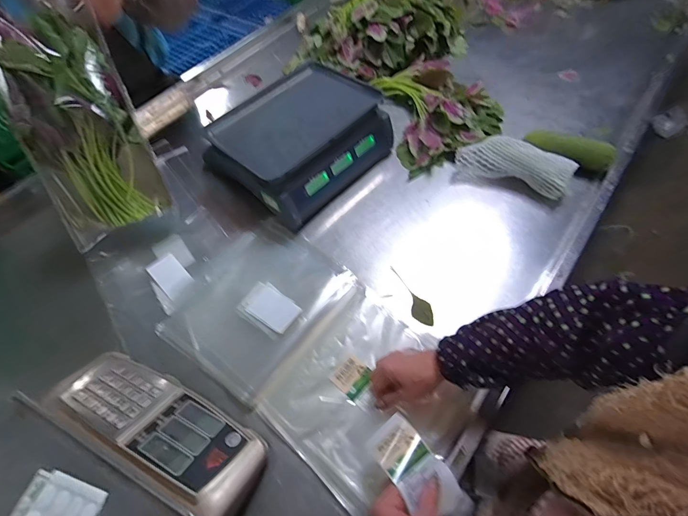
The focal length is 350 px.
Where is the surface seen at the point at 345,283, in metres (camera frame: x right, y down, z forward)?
(0.003, 0.047, 0.640)

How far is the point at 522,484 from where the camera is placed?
47.6 centimetres

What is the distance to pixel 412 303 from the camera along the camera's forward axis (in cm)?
61.8

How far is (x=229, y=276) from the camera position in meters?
0.684

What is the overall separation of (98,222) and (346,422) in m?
0.610

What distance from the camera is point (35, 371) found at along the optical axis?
0.898 meters

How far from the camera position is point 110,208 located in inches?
27.41

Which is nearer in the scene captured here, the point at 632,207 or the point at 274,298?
the point at 274,298

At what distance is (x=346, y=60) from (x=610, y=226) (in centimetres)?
134.9

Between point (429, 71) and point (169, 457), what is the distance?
3.088 ft

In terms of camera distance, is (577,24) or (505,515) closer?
(505,515)

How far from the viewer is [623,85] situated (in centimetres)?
87.5

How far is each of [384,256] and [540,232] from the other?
298 millimetres

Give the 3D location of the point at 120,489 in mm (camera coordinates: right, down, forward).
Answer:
(-263, 273, 416)

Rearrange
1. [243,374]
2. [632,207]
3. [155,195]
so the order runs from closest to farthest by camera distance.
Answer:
1. [243,374]
2. [155,195]
3. [632,207]

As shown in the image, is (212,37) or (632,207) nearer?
(632,207)

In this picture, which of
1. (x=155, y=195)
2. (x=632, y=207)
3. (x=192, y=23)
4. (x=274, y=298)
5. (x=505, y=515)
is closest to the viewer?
(x=505, y=515)

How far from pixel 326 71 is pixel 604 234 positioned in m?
1.472

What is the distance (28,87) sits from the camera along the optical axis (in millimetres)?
545

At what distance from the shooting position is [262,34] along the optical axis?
3.763ft

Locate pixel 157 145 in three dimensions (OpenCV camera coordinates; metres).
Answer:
(-0.476, -0.286, 0.899)

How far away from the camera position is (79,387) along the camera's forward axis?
0.543m

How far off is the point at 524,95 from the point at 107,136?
0.936 m
